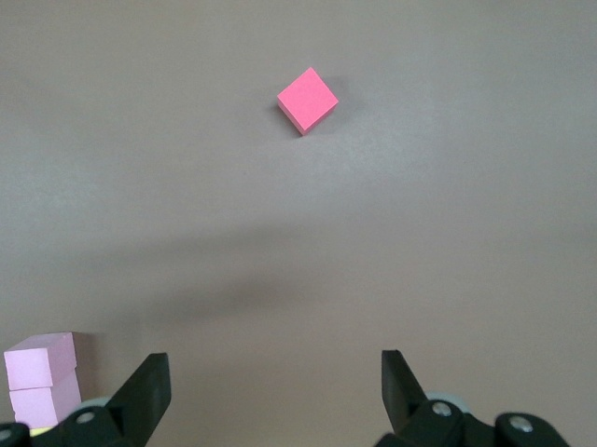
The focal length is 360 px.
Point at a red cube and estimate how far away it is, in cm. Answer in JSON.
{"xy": [307, 100], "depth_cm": 47.1}
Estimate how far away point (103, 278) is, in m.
0.565
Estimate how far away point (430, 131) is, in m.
0.535
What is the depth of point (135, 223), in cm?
55.4
